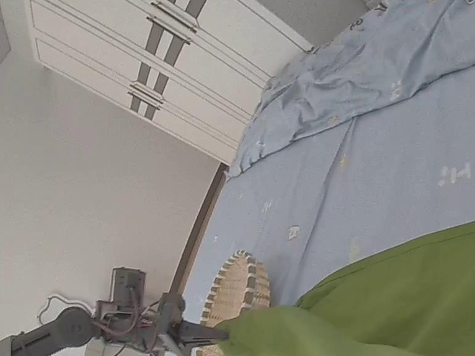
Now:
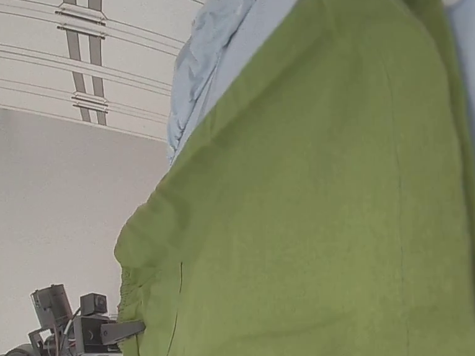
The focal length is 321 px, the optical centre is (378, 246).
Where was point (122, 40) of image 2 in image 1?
[205, 51]
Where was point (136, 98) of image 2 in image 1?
[196, 106]
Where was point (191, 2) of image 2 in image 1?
[289, 42]
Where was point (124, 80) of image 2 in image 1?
[191, 87]
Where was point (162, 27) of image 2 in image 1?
[251, 53]
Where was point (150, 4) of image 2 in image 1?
[249, 30]
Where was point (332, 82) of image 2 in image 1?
out of view
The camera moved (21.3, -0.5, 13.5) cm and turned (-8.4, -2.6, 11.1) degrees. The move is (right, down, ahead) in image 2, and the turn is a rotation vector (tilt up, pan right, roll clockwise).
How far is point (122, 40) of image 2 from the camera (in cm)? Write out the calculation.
In image 1: (205, 51)
Lens distortion: too large to triangulate
Estimated depth ≈ 105.7 cm
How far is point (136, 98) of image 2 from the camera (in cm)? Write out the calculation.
In image 1: (196, 106)
Lens distortion: too large to triangulate
Estimated depth ≈ 152.2 cm
